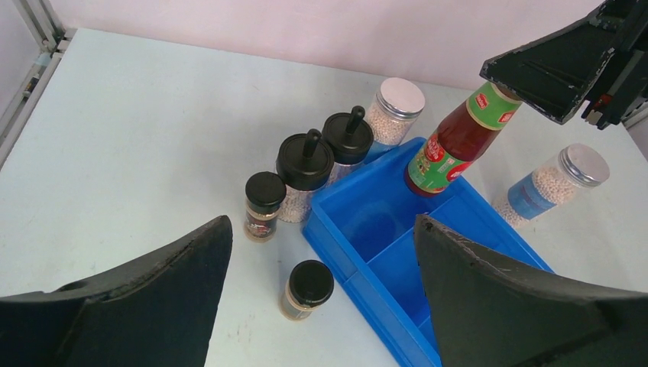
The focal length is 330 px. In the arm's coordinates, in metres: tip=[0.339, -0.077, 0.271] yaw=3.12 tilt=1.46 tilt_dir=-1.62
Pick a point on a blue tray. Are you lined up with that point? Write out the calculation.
Blue tray: at (367, 208)
Spot straight below the gripper: (270, 325)
Error right in the picture ~ 0.123 m
Error up in the picture ~ 0.158 m
Picture right, in the arm's axes = (cos(yaw), sin(yaw)) = (cos(3.12), sin(3.12)) = (-1.000, 0.022)
Picture up, in the arm's axes = (-sin(yaw), cos(yaw)) = (-0.022, -1.000)
Move = error right * picture right + error up * picture up = 0.123 * (-1.000, 0.022) + 0.158 * (-0.022, -1.000) = (-0.126, -0.155) m
Goal = tip + move = (0.339, -0.077) + (-0.126, -0.155) = (0.213, -0.232) m
Distance to move = sqrt((-0.126)**2 + (-0.155)**2) = 0.200 m
Lined up (within 0.02 m)? 0.200 >= 0.02, so no
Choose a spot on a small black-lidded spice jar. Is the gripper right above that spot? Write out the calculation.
Small black-lidded spice jar: at (264, 186)
Spot straight below the gripper: (270, 325)
Error right in the picture ~ -0.025 m
Error up in the picture ~ 0.111 m
Picture right, in the arm's axes = (cos(yaw), sin(yaw)) = (cos(3.12), sin(3.12)) = (-1.000, 0.022)
Picture up, in the arm's axes = (-sin(yaw), cos(yaw)) = (-0.022, -1.000)
Move = error right * picture right + error up * picture up = -0.025 * (-1.000, 0.022) + 0.111 * (-0.022, -1.000) = (0.023, -0.112) m
Goal = tip + move = (0.339, -0.077) + (0.023, -0.112) = (0.362, -0.189) m
Distance to move = sqrt(0.023**2 + (-0.112)**2) = 0.114 m
Lined up (within 0.02 m)? 0.114 >= 0.02, so no
